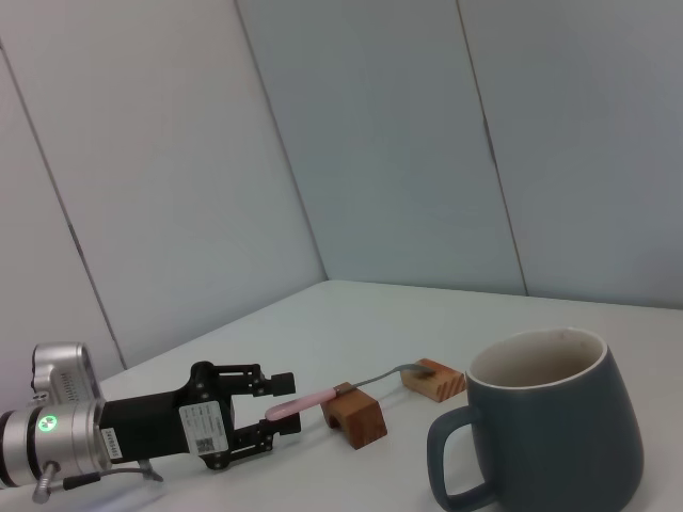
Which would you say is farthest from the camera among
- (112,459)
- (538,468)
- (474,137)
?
(474,137)

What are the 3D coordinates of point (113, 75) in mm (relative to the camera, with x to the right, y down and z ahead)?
(-323, -251, 896)

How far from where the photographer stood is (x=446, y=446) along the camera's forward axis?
47.2 cm

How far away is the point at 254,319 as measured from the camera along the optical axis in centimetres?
96.2

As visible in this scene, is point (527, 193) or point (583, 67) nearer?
point (583, 67)

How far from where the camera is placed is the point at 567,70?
0.594 meters

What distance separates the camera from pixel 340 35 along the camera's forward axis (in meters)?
0.818

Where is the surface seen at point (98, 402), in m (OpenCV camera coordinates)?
(-0.191, 0.111, 0.498)

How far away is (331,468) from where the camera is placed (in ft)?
1.596

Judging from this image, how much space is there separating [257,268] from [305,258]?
8.6 cm

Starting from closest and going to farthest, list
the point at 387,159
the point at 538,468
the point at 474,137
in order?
the point at 538,468, the point at 474,137, the point at 387,159

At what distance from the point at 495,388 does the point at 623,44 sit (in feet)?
1.152

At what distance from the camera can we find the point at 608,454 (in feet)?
1.129

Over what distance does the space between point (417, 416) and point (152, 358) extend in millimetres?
504

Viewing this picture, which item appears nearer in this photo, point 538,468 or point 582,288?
point 538,468

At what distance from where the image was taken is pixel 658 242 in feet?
1.927

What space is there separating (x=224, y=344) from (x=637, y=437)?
61.4 centimetres

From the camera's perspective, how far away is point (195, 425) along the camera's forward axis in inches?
19.32

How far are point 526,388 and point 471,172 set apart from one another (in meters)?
0.431

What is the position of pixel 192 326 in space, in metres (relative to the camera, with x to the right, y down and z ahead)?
(-0.234, 0.104, 0.971)

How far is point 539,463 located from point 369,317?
0.482 m

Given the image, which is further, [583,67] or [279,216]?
[279,216]

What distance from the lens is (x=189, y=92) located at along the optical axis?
0.951 meters
